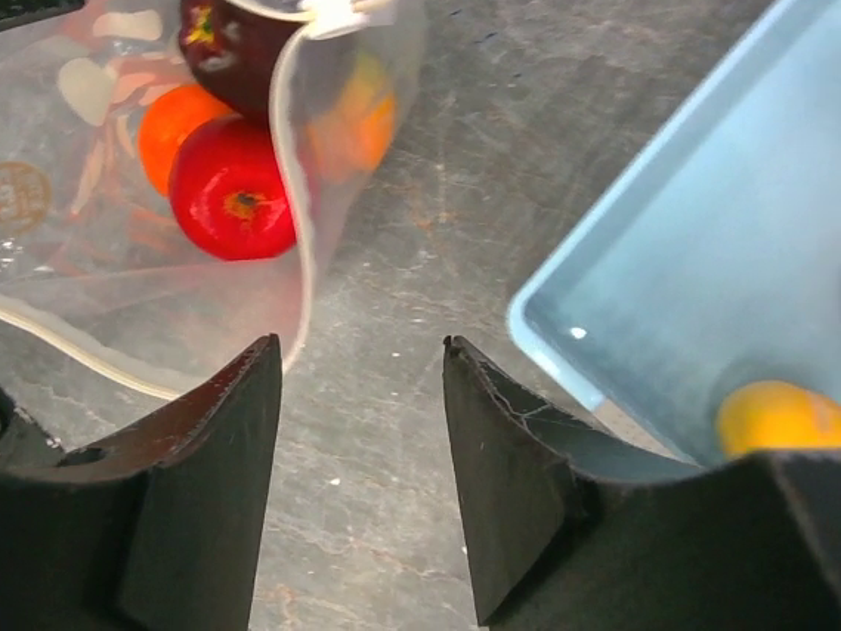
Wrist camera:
1. With pixel x growing to the right, is the gripper's x-coordinate smaller or larger than the dark red apple at <231, 46>'s in the camera image?
larger
2. If the dark red apple at <231, 46> were pushed sideways until it fit snugly against the yellow fruit at <767, 415>, which way would it travel in the photo, left or right?
right
